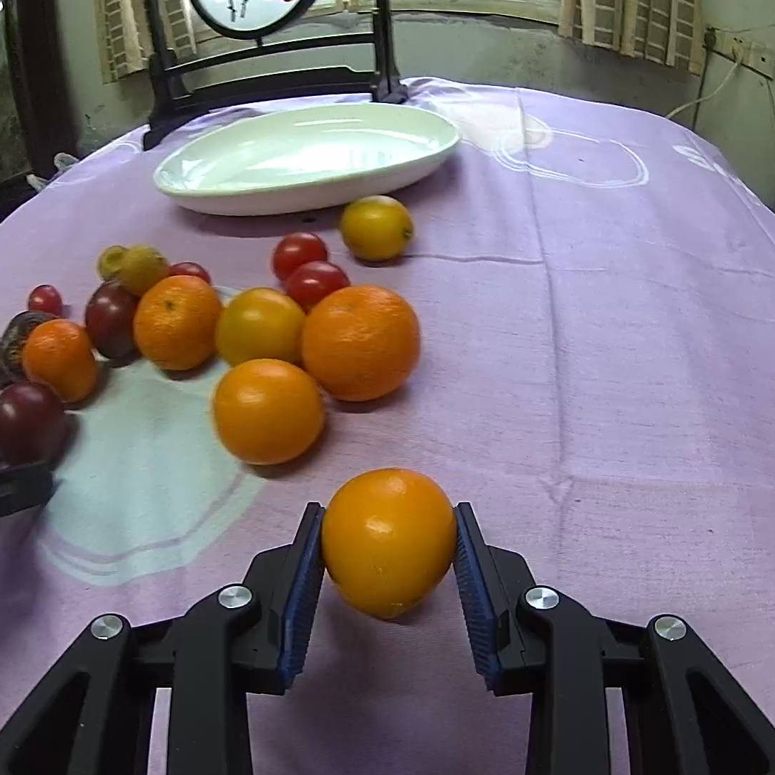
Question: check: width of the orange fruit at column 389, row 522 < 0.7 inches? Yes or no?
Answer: No

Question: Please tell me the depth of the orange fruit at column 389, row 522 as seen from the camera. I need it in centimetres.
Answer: 10.1

